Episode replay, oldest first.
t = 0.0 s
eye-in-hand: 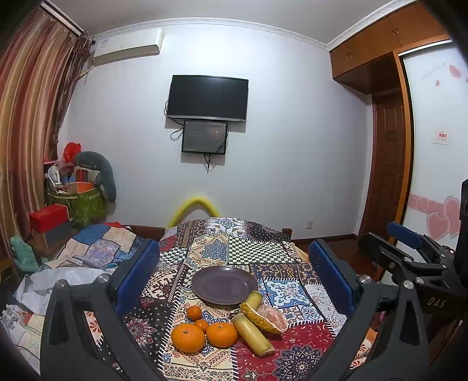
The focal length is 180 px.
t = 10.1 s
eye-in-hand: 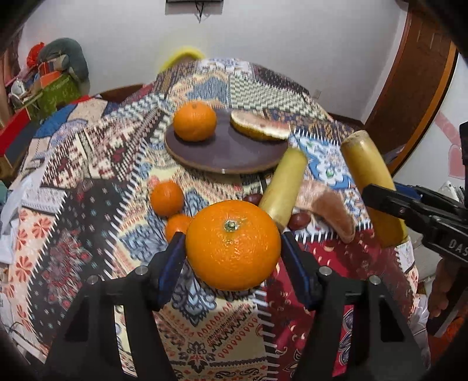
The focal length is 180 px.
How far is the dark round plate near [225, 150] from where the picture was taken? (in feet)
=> 0.9 feet
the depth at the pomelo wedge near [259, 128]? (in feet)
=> 0.9 feet
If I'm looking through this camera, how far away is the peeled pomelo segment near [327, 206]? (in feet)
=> 0.6 feet
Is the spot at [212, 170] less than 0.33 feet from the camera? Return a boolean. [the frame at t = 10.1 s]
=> False
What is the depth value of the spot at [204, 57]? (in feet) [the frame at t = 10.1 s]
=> 3.7 feet
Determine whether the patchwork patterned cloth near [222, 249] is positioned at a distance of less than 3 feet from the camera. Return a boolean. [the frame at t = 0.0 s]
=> True
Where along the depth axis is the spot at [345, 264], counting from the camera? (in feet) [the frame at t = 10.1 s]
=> 0.5 feet
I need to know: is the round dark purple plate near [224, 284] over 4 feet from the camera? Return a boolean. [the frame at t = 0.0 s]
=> False
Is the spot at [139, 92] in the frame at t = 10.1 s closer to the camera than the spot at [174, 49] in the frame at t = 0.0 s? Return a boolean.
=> True
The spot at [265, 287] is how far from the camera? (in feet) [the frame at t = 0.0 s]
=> 1.6 feet
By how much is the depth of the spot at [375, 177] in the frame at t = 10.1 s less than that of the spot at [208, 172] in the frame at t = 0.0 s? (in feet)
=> 5.1 feet
